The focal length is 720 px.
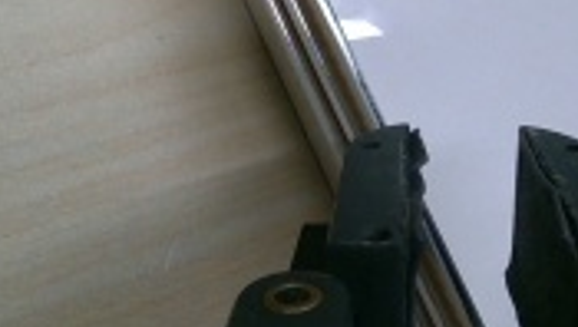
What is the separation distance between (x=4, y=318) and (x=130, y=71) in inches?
1.87

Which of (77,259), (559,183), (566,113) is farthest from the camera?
(566,113)

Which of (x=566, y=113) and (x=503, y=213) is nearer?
(x=503, y=213)

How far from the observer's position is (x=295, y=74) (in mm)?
134

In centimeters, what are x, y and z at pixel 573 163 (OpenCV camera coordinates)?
(3.5, 0.0, 8.3)

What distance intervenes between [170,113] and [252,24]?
0.03 m

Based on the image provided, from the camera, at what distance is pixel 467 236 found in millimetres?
141

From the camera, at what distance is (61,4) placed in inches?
5.35

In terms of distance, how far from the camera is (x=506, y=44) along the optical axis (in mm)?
171

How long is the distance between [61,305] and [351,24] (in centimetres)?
8.1

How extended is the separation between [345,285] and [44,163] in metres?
0.07

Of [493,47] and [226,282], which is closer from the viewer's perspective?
[226,282]

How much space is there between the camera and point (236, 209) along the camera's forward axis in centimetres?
13.3

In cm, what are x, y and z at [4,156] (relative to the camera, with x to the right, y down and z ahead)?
(-4.4, -0.1, 12.2)

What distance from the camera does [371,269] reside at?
7.4 centimetres

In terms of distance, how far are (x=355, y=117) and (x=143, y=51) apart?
49 mm

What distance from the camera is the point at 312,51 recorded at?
0.12 meters

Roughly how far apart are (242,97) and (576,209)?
0.264ft

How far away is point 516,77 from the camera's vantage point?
16.8cm

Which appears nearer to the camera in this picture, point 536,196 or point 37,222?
point 536,196

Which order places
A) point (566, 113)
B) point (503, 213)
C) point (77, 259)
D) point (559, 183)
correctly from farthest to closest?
point (566, 113) > point (503, 213) > point (77, 259) > point (559, 183)

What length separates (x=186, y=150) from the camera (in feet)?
0.44

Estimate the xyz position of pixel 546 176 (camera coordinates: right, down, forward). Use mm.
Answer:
(31, 2, 82)
